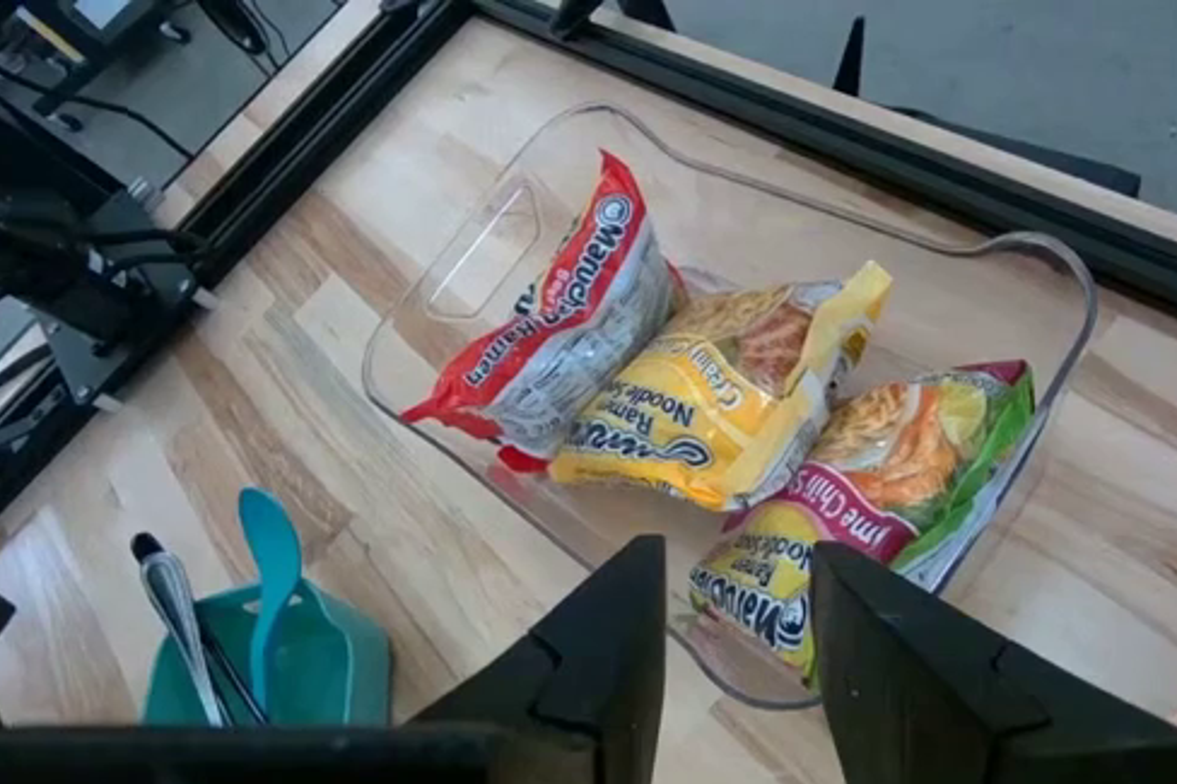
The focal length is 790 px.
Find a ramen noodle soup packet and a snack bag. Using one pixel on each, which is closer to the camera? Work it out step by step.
Ramen noodle soup packet: at (917, 442), depth ≈ 24.3 cm
Snack bag: at (703, 423), depth ≈ 28.9 cm
Depths: 24.3 < 28.9
Answer: ramen noodle soup packet
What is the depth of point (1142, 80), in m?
1.35
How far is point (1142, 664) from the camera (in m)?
0.27
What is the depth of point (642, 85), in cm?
51.7
